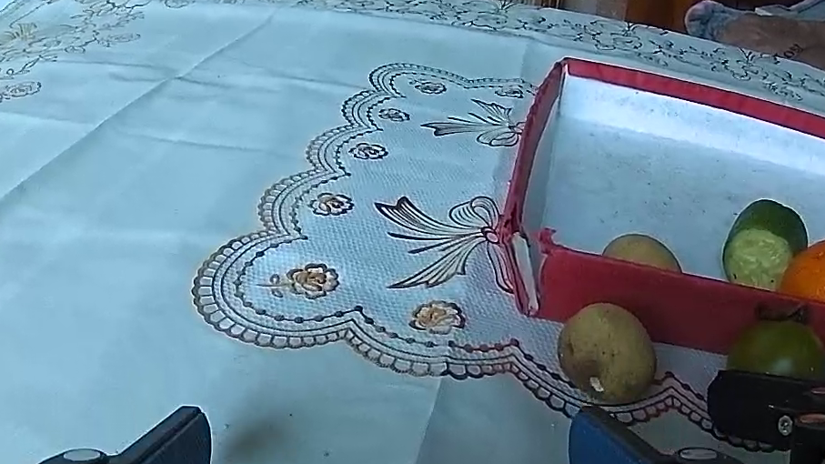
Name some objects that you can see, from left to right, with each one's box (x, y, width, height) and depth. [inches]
green fruit: [558, 303, 99, 102], 7.3 in
green fruit: [602, 234, 79, 38], 8.6 in
green cucumber: [721, 199, 87, 91], 8.9 in

